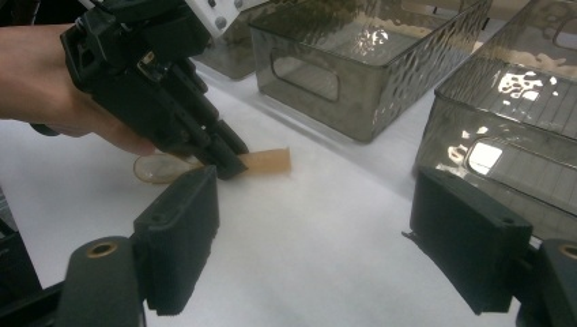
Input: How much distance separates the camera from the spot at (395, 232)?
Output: About 206 millimetres from the camera.
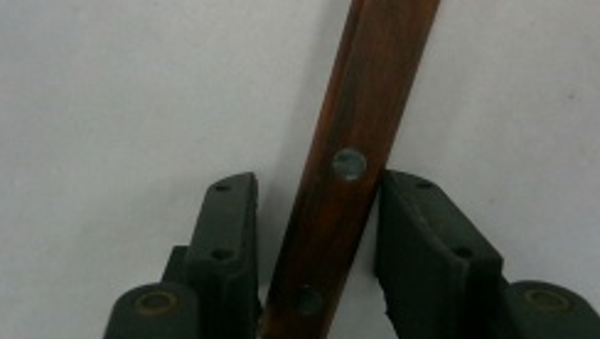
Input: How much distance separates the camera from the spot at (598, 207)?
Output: About 112 millimetres from the camera.
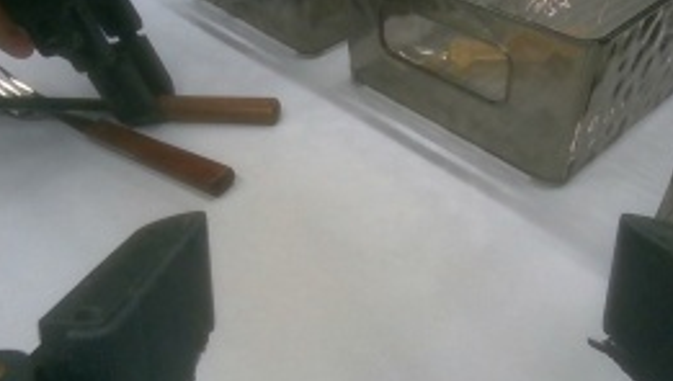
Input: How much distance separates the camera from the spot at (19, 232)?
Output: About 269 millimetres from the camera.
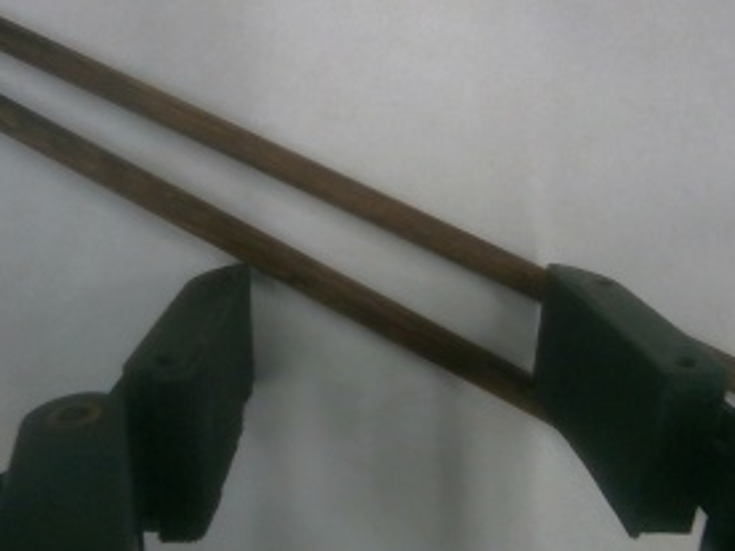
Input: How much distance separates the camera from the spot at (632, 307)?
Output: About 79 millimetres from the camera.
